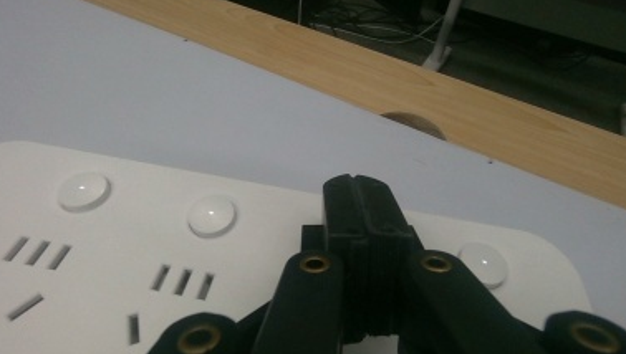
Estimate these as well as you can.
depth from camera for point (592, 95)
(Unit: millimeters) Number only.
1450
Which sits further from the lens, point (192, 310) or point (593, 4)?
point (593, 4)
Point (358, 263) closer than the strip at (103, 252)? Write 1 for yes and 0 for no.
1
